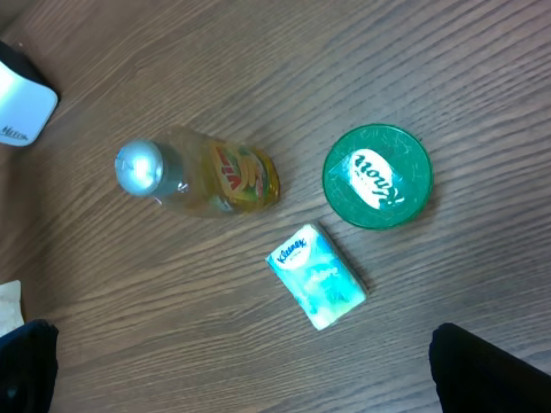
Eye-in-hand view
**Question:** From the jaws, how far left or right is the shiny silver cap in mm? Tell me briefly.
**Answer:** Should be 61 millimetres to the left.

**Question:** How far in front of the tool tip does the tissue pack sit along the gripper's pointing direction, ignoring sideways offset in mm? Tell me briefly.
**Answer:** Looks like 175 millimetres.

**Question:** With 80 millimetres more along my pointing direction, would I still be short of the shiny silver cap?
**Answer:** Yes

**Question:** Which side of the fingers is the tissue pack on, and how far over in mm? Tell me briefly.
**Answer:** Something like 50 millimetres to the right.

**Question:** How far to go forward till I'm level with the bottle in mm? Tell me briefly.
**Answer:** 156 millimetres or so.

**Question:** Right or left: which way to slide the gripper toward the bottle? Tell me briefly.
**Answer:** I'm going with left.

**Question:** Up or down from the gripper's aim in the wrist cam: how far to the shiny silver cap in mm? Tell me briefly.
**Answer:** About 7 millimetres up.

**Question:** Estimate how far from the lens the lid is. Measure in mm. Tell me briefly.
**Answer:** Looks like 223 millimetres.

